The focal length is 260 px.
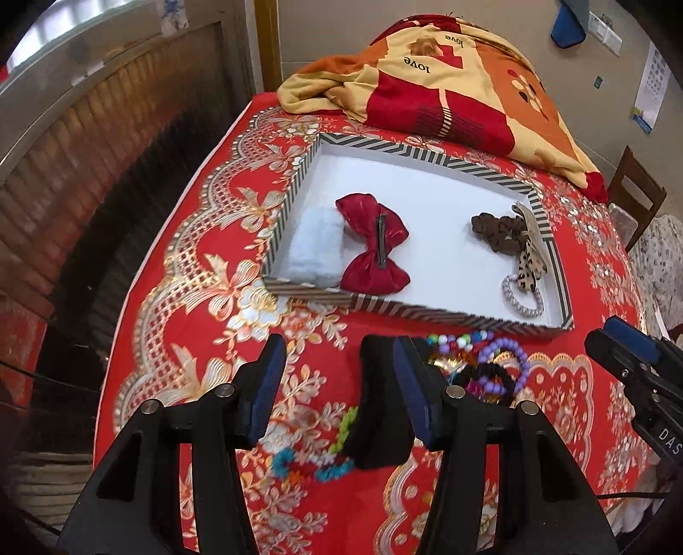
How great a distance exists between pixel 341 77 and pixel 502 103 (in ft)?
1.079

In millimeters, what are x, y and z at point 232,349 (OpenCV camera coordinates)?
(-94, 63, 218)

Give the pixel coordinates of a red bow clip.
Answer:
[372,243]

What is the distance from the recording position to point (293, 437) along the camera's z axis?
0.609ft

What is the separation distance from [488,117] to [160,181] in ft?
1.987

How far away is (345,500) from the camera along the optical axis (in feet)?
0.527

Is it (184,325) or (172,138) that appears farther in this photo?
(172,138)

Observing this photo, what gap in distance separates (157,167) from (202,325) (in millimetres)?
330

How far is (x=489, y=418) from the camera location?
6.7cm

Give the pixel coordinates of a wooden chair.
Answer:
(635, 187)

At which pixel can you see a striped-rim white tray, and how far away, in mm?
[427,313], 212 mm

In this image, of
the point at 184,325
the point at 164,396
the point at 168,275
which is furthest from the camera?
the point at 168,275

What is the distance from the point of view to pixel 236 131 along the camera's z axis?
38.2 centimetres

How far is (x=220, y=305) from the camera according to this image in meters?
0.236

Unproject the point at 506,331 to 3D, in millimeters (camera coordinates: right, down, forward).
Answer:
(169, 52, 221)

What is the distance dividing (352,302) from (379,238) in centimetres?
6.9

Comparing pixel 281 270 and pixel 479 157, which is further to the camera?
pixel 479 157

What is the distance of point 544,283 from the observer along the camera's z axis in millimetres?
262

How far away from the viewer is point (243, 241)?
0.890ft

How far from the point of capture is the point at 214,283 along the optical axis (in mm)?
247
